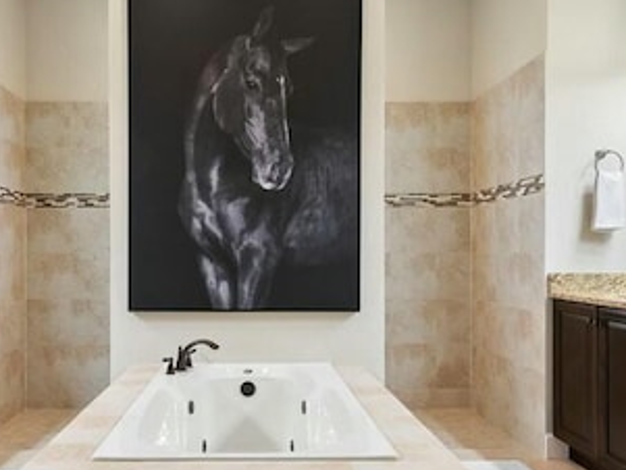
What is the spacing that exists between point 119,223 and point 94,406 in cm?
143

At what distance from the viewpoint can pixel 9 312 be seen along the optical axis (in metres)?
4.36

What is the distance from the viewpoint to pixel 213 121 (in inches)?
146

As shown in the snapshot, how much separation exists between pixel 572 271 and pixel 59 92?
351 cm

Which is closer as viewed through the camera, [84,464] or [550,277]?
[84,464]

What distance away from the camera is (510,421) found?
4235 millimetres

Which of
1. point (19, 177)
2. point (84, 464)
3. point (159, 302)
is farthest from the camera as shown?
point (19, 177)

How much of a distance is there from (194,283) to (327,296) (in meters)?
0.72

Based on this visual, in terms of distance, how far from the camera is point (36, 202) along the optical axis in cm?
473

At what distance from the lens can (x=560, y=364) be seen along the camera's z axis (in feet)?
12.2

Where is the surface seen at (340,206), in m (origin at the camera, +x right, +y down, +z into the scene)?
(0.13, -0.15, 3.77)

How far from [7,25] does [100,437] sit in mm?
3395

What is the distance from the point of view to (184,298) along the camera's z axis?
3679 mm

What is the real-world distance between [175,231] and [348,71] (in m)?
1.26

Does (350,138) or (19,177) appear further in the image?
(19,177)

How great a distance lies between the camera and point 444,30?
5.10m

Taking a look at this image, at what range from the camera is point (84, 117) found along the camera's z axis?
189 inches

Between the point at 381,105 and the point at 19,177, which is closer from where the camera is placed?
the point at 381,105

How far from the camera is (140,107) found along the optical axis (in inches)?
145

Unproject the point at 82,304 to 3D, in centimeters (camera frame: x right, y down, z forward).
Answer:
(-163, 49, 473)

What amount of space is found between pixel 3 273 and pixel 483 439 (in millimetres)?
3119

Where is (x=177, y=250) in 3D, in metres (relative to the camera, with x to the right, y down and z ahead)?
(-0.74, 0.09, 3.68)

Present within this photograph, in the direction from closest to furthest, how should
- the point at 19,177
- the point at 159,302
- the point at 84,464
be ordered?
the point at 84,464 < the point at 159,302 < the point at 19,177
